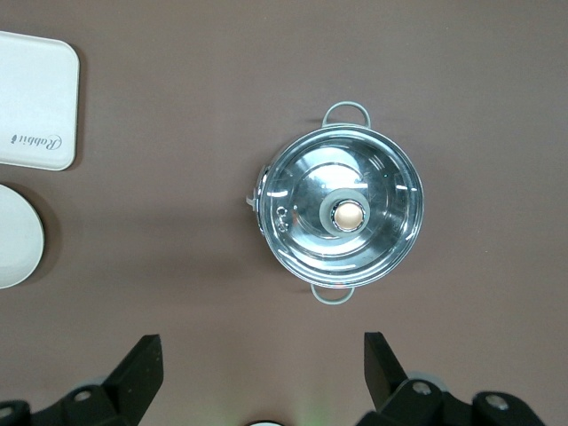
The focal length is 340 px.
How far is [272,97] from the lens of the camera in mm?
604

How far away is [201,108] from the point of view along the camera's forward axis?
0.605 m

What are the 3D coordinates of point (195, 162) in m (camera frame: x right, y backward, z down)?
(-0.163, -0.619, -0.093)

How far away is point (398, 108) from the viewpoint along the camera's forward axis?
609mm

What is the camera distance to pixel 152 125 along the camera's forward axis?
1.995 feet

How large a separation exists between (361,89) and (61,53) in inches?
20.57

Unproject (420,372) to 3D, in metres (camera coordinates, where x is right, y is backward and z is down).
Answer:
(0.270, -0.686, 0.318)

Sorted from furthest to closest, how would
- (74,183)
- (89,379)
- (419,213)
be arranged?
(89,379), (74,183), (419,213)

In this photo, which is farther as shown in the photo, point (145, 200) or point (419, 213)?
point (145, 200)

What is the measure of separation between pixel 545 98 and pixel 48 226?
935mm

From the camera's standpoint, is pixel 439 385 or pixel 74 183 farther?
pixel 439 385

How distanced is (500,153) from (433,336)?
37.2 cm

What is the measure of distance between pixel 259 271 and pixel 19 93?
52.6cm

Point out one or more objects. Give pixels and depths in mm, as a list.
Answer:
- pot (339,216): 455 mm

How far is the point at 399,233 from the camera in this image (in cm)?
54.1

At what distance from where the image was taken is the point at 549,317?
2.205 feet

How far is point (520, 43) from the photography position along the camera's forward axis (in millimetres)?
595

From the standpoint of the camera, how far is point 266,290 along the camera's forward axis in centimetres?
65.7
